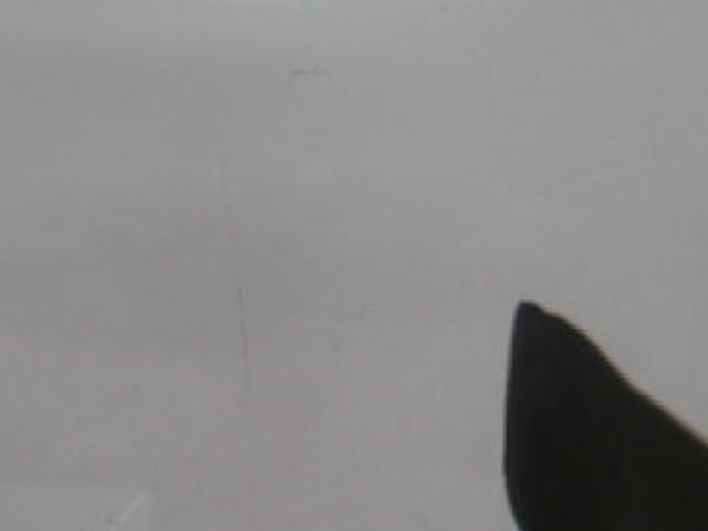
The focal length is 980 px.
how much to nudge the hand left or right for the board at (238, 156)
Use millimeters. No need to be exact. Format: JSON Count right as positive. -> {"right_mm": -2}
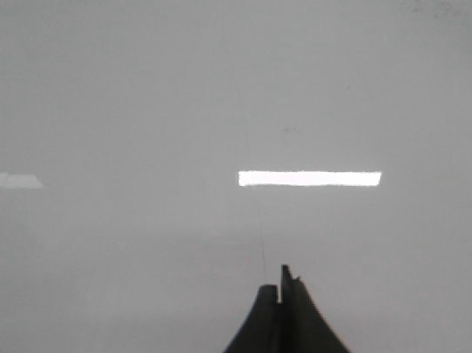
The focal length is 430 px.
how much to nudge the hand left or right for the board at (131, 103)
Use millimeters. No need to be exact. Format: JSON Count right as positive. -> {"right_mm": -113}
